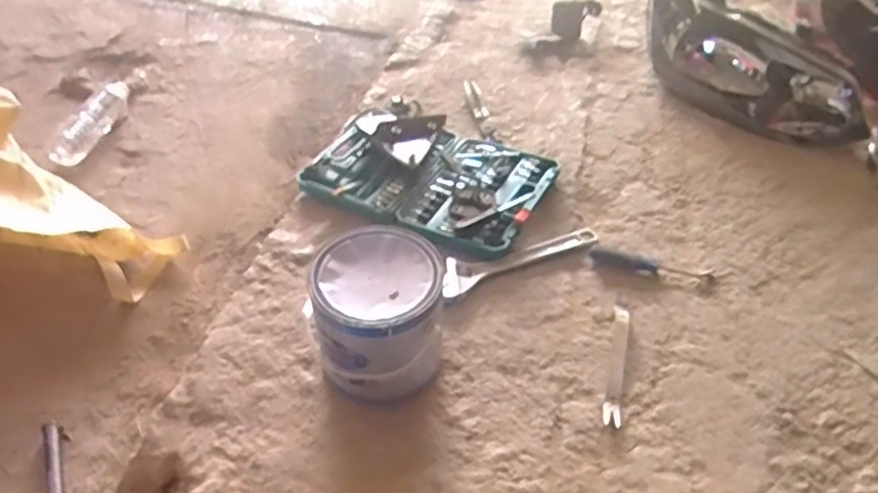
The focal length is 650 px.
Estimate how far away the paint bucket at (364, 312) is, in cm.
79.9
